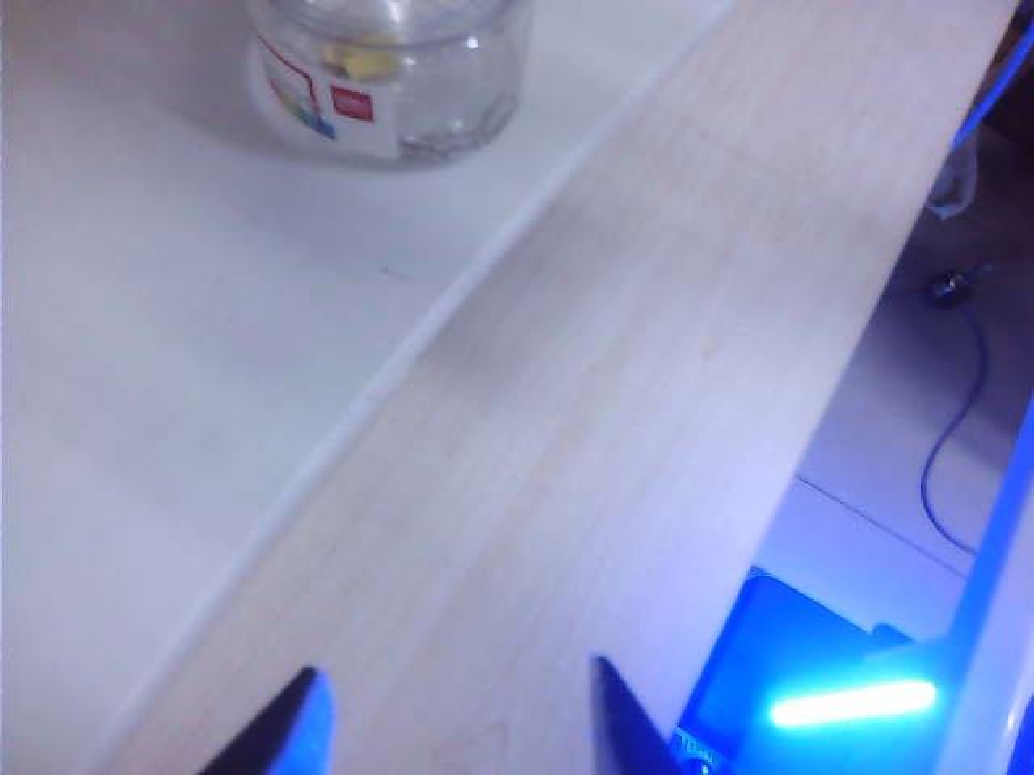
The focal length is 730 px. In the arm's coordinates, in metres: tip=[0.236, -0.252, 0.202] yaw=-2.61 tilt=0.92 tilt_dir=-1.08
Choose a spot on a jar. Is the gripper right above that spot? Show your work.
Jar: pixel (390, 73)
Going straight down, the gripper lands at: (469, 700)
Gap right in the picture: about -0.037 m
Gap up in the picture: about 0.192 m
Picture right, in the arm's axes = (cos(yaw), sin(yaw)) = (cos(-2.61), sin(-2.61)) = (-0.862, -0.507)
Picture up, in the arm's axes = (-sin(yaw), cos(yaw)) = (0.507, -0.862)
Move = gap right * picture right + gap up * picture up = -0.037 * (-0.862, -0.507) + 0.192 * (0.507, -0.862) = (0.129, -0.147) m
Goal = tip + move = (0.236, -0.252) + (0.129, -0.147) = (0.365, -0.399) m
Distance to move = sqrt(0.129^2 + (-0.147)^2) = 0.196 m
Lined up (within 0.02 m)? 0.196 >= 0.02, so no
